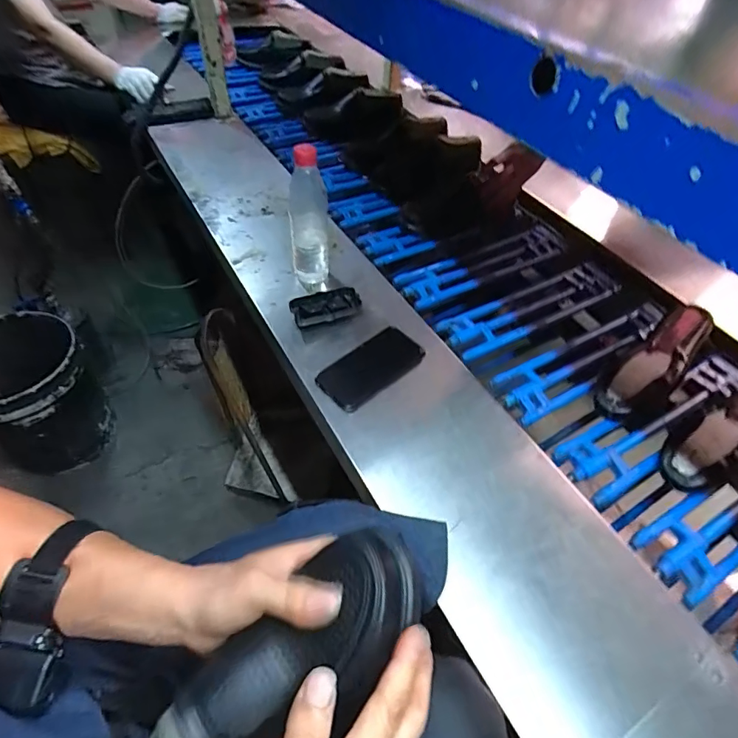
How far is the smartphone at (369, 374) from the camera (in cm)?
67.5
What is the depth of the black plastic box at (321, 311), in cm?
73.9
